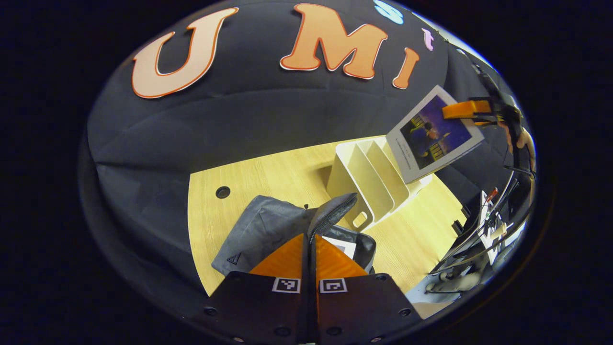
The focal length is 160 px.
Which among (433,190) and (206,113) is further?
(433,190)

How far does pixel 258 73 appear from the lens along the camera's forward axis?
307 mm

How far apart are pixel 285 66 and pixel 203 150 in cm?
40.5

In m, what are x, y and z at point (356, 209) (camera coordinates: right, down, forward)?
(0.141, 0.110, 0.405)

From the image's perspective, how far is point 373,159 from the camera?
50.2cm

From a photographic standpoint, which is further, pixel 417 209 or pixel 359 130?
pixel 359 130

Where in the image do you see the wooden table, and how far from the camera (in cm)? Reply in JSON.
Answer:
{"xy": [268, 175], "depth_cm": 55.5}

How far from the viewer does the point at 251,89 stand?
1.131ft

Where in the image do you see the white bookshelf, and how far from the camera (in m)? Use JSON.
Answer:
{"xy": [368, 179], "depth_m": 0.451}

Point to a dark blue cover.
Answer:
[433, 136]

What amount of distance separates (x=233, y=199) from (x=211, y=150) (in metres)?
0.213

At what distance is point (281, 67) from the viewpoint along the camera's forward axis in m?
0.315

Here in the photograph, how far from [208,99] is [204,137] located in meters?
0.151

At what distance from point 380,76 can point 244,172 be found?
27.44 inches

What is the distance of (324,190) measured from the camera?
53.8 centimetres

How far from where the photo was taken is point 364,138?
0.796 m

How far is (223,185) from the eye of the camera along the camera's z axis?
496 mm

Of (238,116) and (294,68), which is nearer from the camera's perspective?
(294,68)

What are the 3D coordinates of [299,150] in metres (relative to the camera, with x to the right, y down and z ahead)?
(-0.029, -0.125, 0.668)

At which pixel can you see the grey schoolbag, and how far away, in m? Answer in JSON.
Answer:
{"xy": [261, 230], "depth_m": 0.371}

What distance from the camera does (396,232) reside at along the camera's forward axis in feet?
1.400
